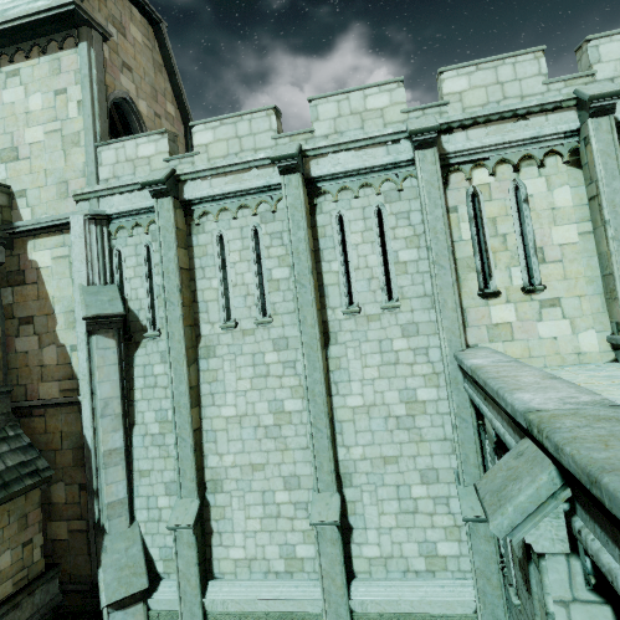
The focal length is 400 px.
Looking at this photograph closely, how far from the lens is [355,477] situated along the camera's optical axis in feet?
30.8

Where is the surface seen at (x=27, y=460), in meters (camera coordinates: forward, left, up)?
(10.83, 7.14, -3.79)

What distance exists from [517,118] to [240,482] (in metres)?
10.8

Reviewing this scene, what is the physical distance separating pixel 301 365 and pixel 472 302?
4.35 metres

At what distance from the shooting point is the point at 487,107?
28.5 ft

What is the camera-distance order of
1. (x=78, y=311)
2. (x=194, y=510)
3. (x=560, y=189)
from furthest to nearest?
1. (x=78, y=311)
2. (x=194, y=510)
3. (x=560, y=189)

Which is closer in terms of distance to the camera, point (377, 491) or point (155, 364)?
point (377, 491)

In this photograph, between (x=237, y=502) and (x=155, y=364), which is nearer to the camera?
(x=237, y=502)

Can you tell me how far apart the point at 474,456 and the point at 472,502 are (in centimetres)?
88

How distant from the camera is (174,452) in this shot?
1053 cm

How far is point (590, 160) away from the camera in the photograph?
8044 millimetres

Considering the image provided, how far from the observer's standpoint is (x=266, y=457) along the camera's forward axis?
32.6 feet

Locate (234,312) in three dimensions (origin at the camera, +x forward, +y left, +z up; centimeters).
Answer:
(1037, 192, -4)

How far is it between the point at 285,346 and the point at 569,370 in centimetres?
629

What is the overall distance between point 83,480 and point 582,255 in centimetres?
1355

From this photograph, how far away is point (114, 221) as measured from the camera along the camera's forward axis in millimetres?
11158

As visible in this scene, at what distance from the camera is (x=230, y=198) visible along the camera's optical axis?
10336 mm

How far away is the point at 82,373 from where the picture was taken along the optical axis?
10807mm

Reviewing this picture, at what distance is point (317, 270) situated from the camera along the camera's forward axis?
32.4ft

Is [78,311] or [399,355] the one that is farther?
[78,311]

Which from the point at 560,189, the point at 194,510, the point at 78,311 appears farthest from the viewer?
the point at 78,311

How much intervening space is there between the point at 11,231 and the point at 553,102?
46.5 ft

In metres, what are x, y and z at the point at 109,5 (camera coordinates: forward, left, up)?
(12.72, 6.45, 9.88)
